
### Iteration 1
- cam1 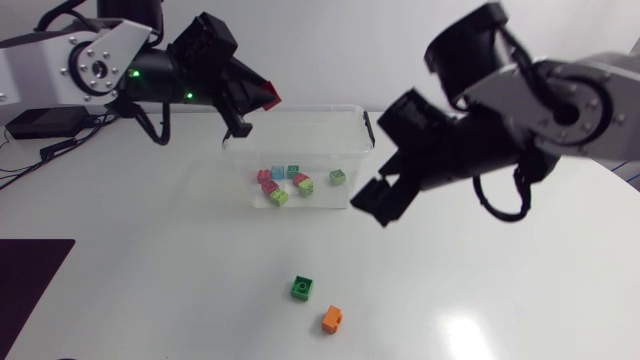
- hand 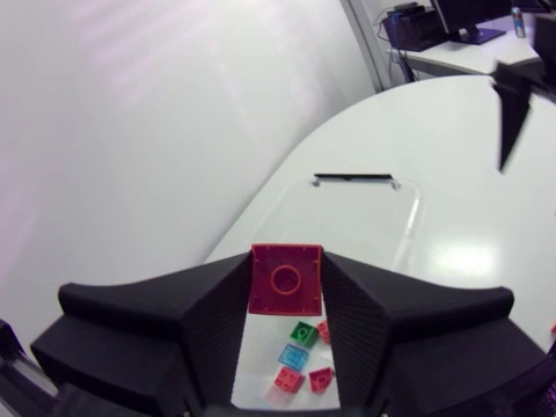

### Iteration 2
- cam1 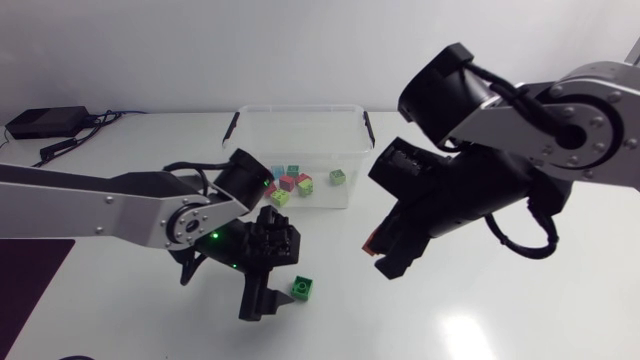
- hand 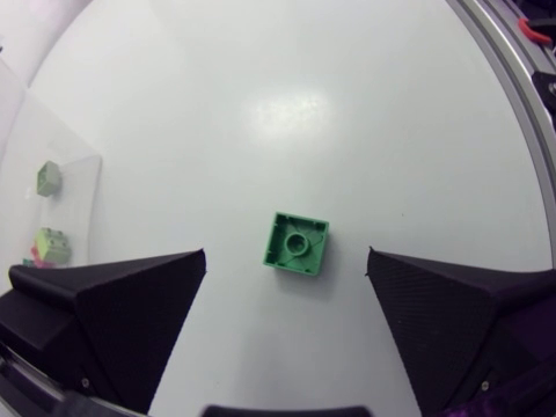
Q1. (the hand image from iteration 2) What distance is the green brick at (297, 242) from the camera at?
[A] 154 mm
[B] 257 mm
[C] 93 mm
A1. [A] 154 mm

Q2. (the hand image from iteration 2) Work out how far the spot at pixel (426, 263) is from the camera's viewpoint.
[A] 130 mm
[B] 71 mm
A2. [B] 71 mm

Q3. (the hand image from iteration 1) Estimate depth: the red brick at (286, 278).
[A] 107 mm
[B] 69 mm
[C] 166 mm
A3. [A] 107 mm

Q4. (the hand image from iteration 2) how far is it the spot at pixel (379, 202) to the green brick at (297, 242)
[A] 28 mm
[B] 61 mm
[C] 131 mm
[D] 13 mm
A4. [B] 61 mm

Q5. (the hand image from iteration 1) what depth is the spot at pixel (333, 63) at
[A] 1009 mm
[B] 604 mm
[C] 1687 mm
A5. [A] 1009 mm

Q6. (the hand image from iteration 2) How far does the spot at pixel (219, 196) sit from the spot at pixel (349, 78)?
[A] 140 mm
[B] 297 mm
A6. [A] 140 mm

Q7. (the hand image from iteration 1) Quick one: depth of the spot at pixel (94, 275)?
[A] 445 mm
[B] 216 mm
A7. [A] 445 mm

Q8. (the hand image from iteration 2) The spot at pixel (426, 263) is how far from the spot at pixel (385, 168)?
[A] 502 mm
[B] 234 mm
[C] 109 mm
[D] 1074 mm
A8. [C] 109 mm

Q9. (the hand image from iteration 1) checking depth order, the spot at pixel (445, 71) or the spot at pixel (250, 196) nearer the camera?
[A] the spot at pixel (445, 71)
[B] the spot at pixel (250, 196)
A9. [B] the spot at pixel (250, 196)

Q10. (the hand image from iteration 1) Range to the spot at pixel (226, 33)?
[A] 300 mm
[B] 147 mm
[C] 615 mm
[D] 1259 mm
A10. [C] 615 mm

